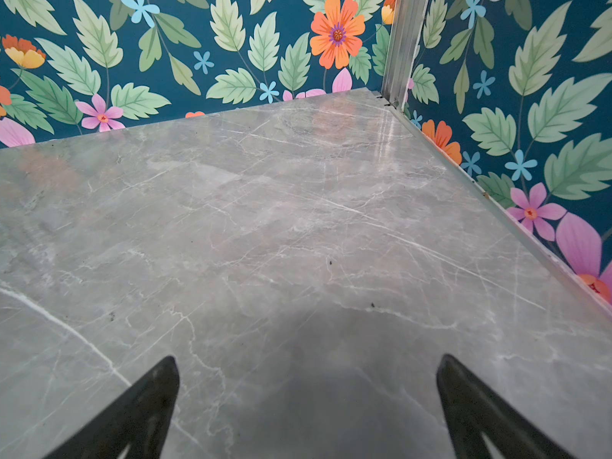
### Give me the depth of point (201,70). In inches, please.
It's about 14.0 inches away.

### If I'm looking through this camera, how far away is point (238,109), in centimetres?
It's about 40.7 centimetres away.

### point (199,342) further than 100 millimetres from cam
Yes.

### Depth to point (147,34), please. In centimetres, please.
Around 31.7 centimetres.

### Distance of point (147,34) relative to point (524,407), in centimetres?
Close to 49.2 centimetres.

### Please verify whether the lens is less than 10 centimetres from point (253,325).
No.

